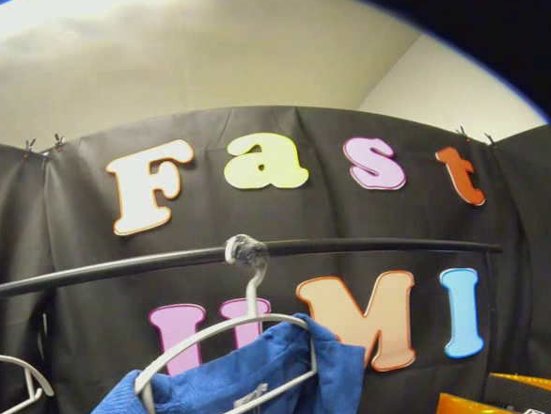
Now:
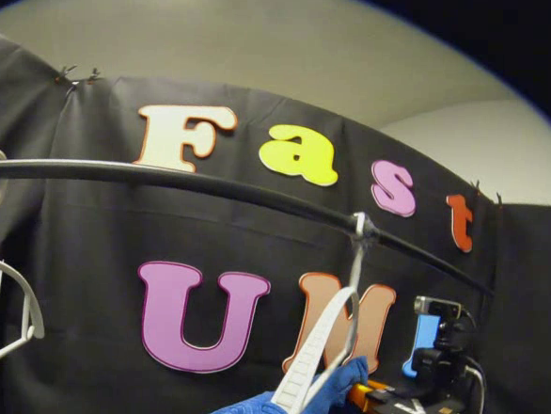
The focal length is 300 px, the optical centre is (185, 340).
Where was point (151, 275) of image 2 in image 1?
[160, 320]
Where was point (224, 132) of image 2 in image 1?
[185, 165]
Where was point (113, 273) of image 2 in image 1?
[129, 324]
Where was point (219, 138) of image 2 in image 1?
[183, 173]
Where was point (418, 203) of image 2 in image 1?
[407, 170]
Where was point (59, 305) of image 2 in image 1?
[91, 361]
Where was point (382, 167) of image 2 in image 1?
[354, 145]
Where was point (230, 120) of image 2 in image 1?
[187, 152]
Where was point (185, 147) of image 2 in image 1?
[156, 192]
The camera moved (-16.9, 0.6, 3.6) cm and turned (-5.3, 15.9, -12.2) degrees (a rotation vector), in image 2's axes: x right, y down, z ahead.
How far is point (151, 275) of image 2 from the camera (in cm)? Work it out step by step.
Match in image 1: (160, 320)
Lens distortion: too large to triangulate
Depth: about 67.7 cm
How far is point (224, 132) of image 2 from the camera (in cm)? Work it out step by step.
Match in image 1: (185, 165)
Lens distortion: too large to triangulate
Depth: about 62.5 cm
